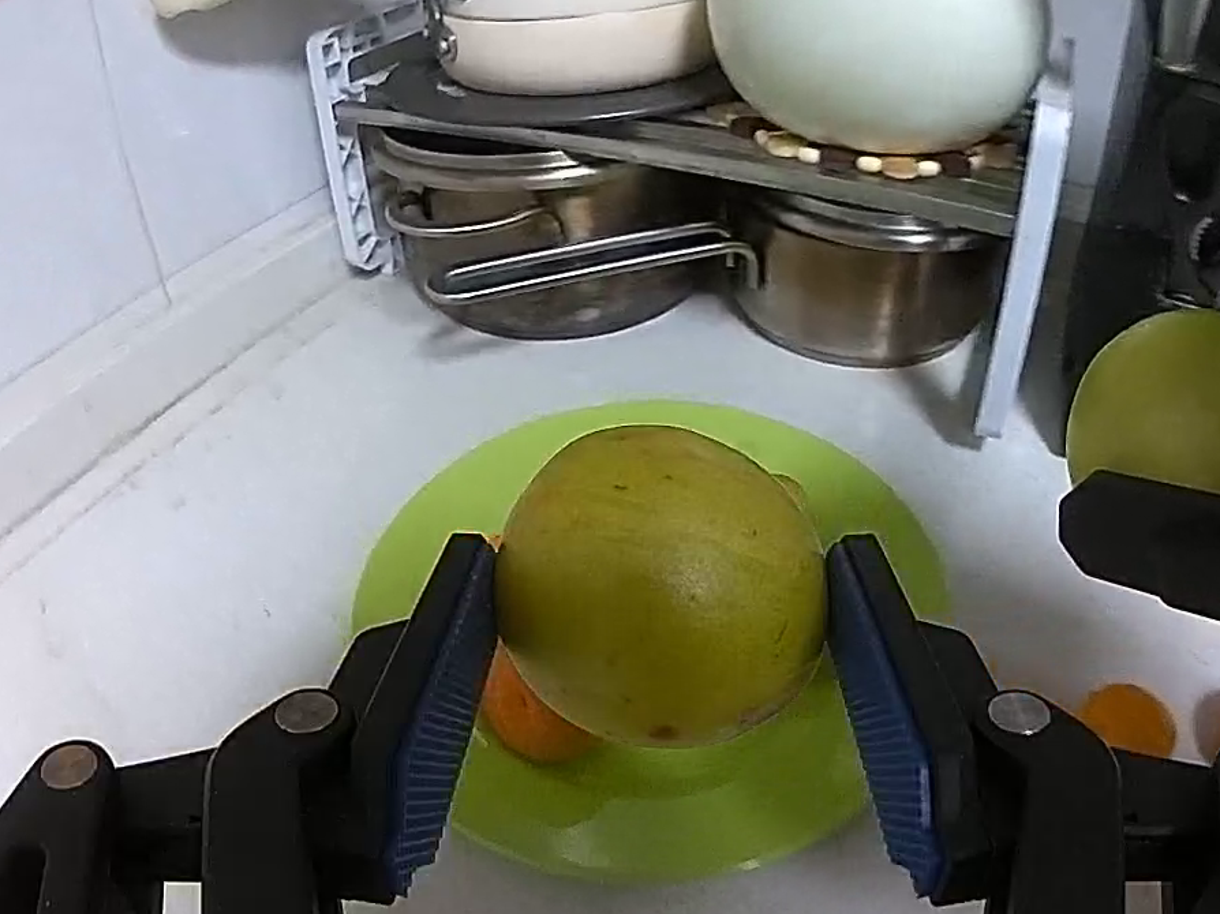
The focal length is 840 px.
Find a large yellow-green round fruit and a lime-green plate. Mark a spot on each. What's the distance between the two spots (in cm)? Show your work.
Large yellow-green round fruit: at (658, 573), depth ≈ 10.2 cm
Lime-green plate: at (764, 795), depth ≈ 23.3 cm
Difference in the image plane ≈ 11.8 cm
Depth difference = 23.3 - 10.2 = 13.1 cm
Straight-line distance = √(difference in the image plane² + depth difference²) = √(11.8² + 13.1²) = 17.6 cm
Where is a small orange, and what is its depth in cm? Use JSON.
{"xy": [1121, 715], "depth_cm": 22.8}
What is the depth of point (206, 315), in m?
0.432
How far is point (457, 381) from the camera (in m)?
0.438
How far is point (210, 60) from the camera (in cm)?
40.1
